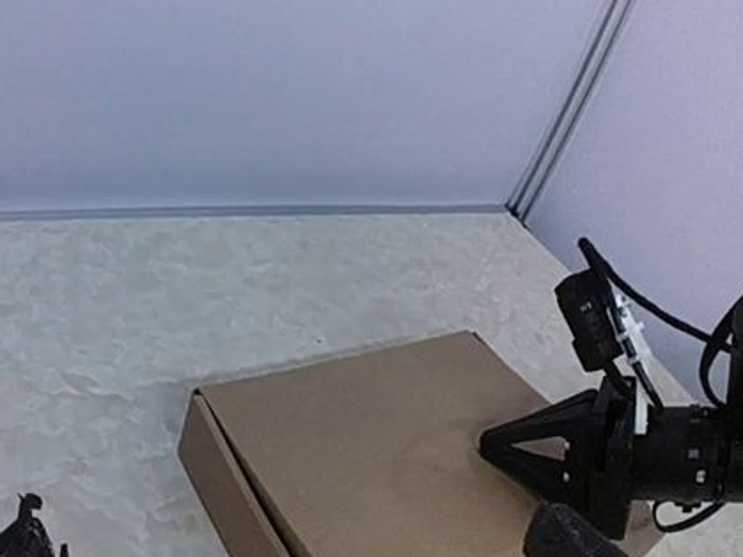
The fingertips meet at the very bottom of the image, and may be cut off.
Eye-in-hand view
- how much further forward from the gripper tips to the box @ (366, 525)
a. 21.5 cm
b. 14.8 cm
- b
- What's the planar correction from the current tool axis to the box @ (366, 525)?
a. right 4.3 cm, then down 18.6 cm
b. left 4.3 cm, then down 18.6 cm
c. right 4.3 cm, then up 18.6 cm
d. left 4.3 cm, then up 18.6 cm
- a
